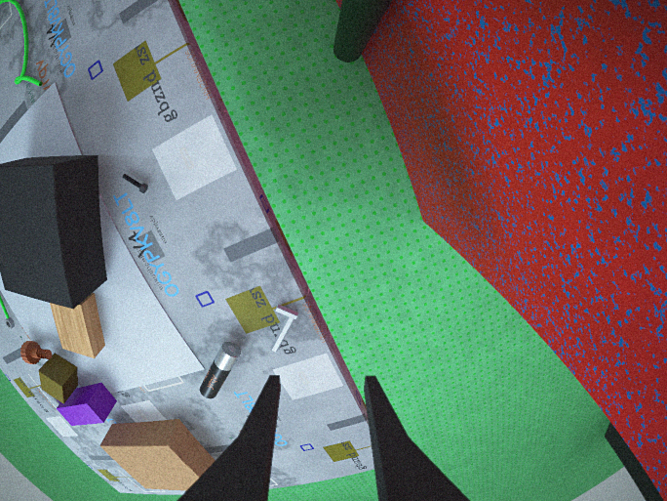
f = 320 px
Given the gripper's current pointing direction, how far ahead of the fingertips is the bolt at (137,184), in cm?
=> approximately 11.4 cm
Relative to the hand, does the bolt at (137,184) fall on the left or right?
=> left
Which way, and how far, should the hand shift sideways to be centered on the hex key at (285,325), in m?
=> left: 0.029 m
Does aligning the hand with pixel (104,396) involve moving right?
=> no
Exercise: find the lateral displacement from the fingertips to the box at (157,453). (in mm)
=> left: 183 mm
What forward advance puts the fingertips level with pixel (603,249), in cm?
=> approximately 11.1 cm
